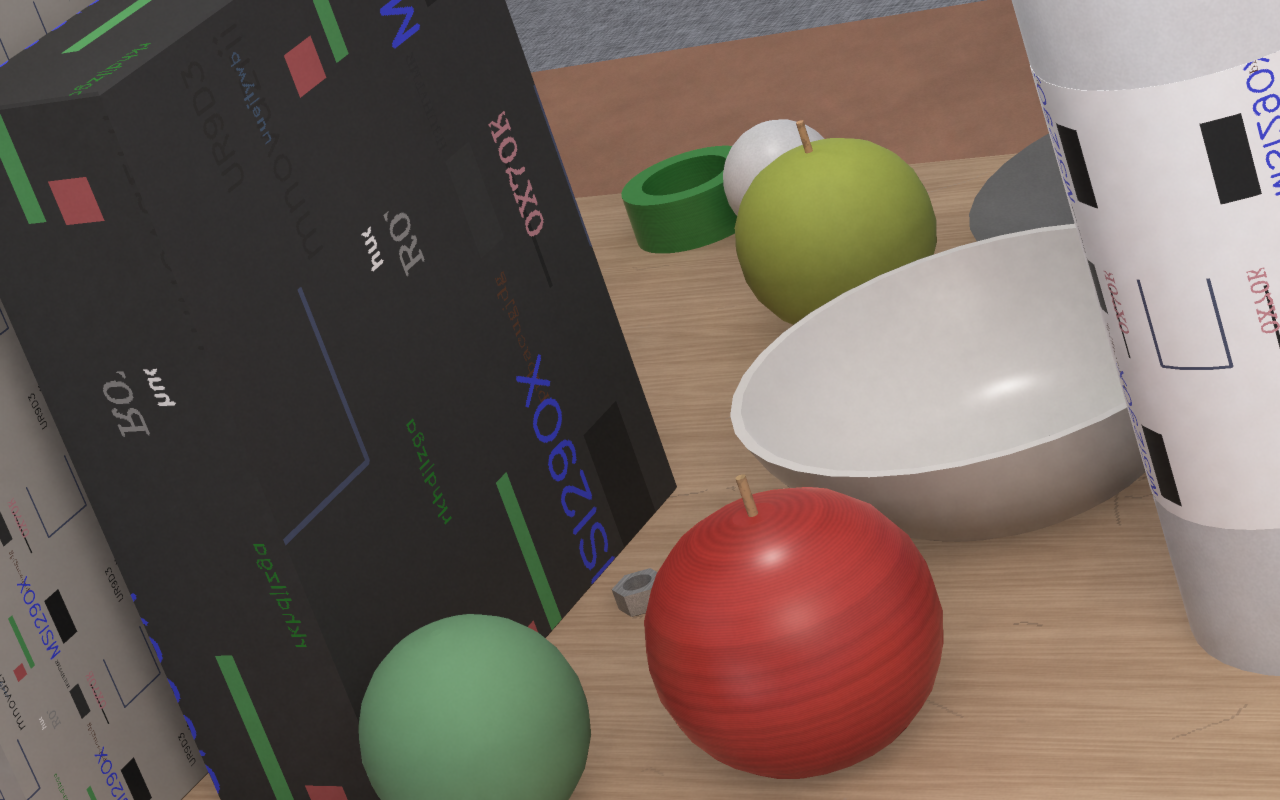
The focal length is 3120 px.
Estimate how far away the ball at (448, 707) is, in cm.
74.5
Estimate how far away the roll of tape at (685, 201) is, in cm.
114.6
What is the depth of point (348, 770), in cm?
79.9
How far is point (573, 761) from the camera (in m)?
0.750
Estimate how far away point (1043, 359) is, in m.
0.890
